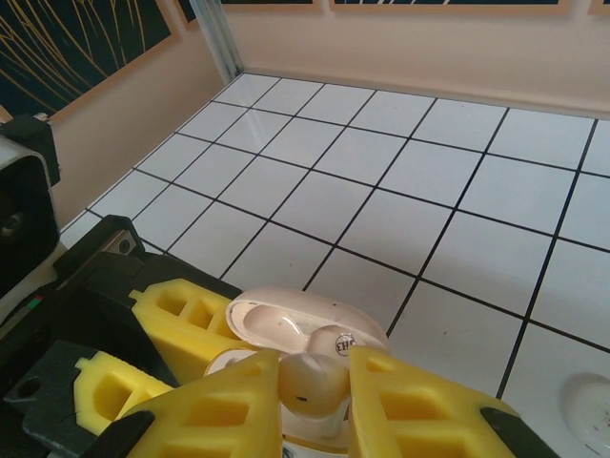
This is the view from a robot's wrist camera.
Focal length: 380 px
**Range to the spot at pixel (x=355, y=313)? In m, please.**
Its depth is about 0.112 metres.

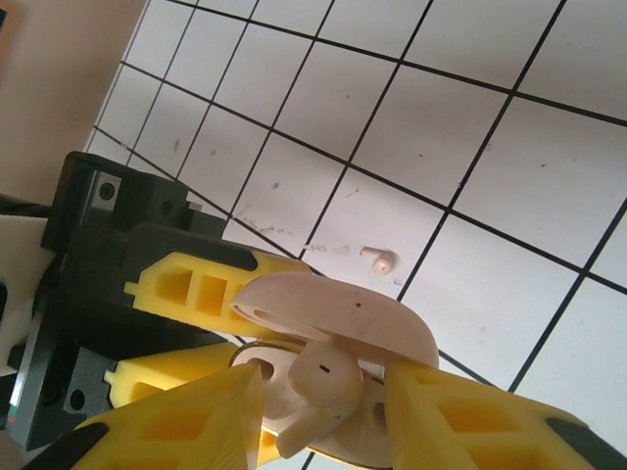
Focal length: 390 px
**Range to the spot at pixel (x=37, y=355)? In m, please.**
Its depth is about 0.119 metres.

